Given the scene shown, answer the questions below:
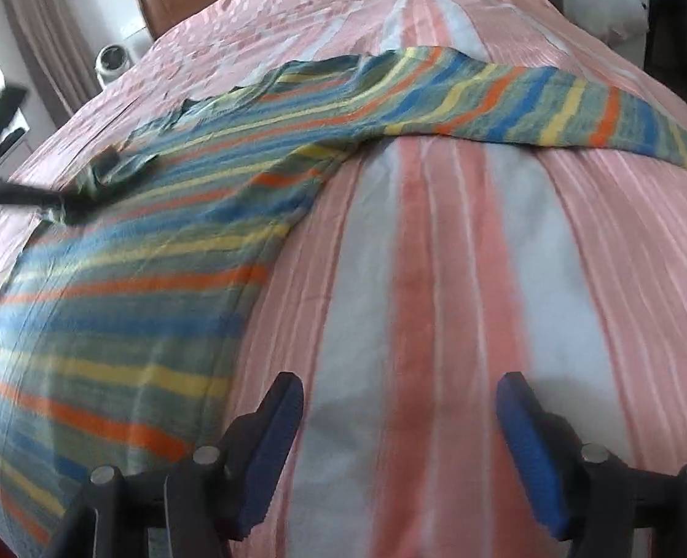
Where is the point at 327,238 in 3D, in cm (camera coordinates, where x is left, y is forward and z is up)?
(0.8, 19.0, 2.0)

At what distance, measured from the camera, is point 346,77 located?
321mm

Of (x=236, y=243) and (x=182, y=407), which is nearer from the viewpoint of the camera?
(x=182, y=407)

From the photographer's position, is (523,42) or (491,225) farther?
(523,42)

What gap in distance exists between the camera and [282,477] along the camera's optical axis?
118 mm

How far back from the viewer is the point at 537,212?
0.510 feet

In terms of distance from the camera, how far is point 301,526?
0.106 meters

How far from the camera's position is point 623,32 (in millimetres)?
932

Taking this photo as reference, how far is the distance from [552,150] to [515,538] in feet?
0.620

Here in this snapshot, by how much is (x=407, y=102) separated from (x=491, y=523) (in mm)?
256

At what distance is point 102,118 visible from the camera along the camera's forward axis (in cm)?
70.3

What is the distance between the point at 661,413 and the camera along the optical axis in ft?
0.273

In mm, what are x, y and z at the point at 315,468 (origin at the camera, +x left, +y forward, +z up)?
(11, 118, -65)

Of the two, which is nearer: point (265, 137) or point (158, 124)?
point (265, 137)

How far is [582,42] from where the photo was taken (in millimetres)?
360

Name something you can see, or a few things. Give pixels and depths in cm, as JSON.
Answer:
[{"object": "sweater", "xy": [147, 254], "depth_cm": 22.2}, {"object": "pink striped bed", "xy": [515, 260], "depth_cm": 14.6}]

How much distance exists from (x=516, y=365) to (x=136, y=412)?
163 mm

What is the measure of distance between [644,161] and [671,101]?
0.710 ft
